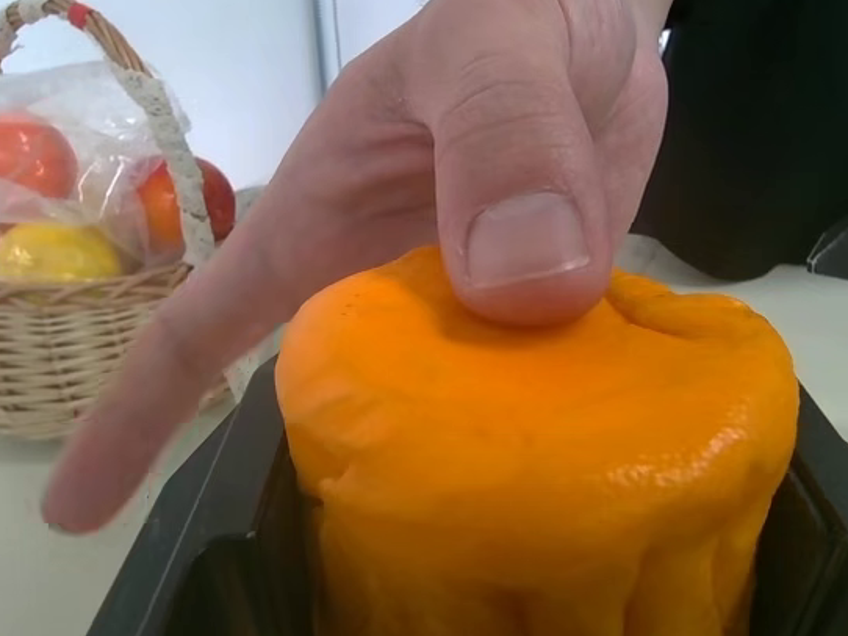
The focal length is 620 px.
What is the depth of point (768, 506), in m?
0.062
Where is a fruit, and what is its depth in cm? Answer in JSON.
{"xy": [535, 455], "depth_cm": 5.5}
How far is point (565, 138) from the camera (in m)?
0.074
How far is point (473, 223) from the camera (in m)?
0.070
